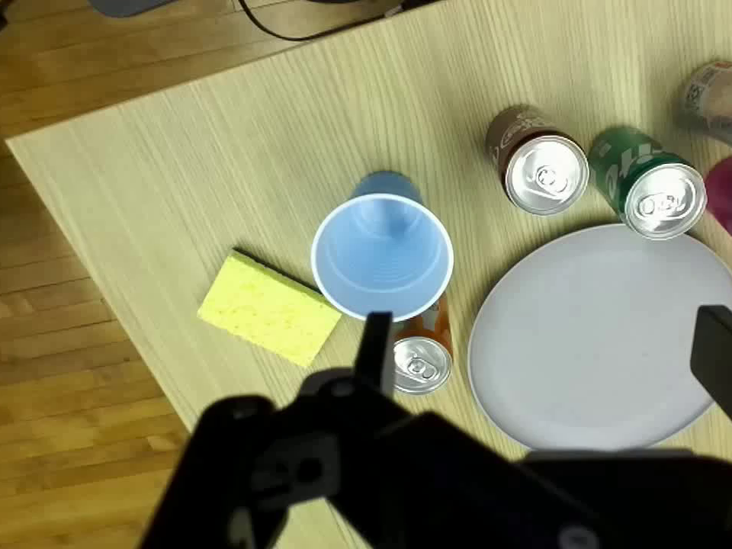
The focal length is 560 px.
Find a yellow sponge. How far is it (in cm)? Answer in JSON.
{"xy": [260, 306], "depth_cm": 48.8}
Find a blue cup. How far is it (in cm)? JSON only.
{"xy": [382, 258], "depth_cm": 45.0}
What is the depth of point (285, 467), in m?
0.114
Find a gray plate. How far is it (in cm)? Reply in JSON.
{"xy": [585, 383], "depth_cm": 55.5}
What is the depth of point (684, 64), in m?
0.432
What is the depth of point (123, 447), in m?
1.641
